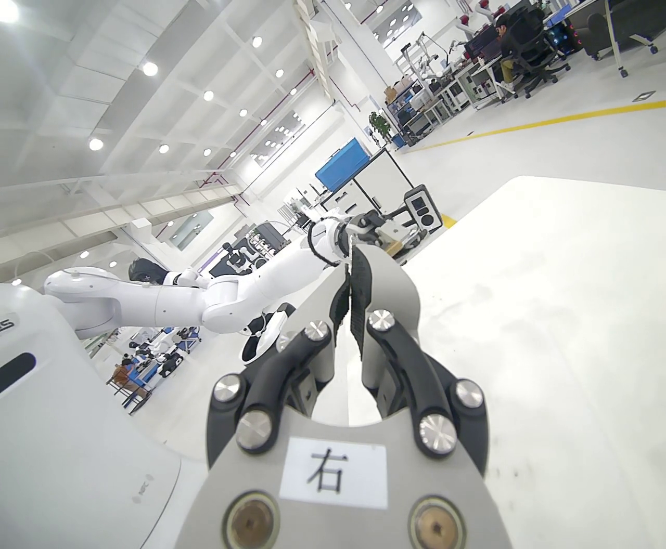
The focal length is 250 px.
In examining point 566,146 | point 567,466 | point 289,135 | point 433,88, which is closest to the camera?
point 567,466

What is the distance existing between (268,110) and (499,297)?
7.07 m

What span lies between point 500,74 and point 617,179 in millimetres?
3927

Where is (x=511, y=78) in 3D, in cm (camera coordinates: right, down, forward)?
(265.1, -282.4, 389.3)

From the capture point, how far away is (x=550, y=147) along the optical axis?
2107 mm

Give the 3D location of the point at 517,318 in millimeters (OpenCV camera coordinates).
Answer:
(245, 89, 349)

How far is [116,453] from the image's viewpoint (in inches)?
12.09

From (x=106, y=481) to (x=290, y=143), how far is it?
21.771ft

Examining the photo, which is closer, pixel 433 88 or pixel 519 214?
pixel 519 214

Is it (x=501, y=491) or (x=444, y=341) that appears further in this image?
(x=444, y=341)

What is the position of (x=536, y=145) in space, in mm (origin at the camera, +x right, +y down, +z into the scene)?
(1792, -1026, 2303)

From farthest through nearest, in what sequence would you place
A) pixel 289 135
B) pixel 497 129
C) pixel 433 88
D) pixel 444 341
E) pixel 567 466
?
pixel 289 135 > pixel 433 88 > pixel 497 129 > pixel 444 341 > pixel 567 466

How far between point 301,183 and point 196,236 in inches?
115.84

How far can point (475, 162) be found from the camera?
10.012 feet

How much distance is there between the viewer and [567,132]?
2080 millimetres

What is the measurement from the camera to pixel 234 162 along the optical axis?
20.501ft

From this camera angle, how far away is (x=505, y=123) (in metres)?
3.35

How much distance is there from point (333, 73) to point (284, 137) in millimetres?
1906

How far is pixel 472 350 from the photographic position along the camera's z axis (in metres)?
0.36

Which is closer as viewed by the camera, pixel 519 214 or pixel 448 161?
pixel 519 214

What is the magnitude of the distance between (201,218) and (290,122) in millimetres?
3255

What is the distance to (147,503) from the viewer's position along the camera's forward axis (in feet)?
0.95

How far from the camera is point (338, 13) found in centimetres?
489.5
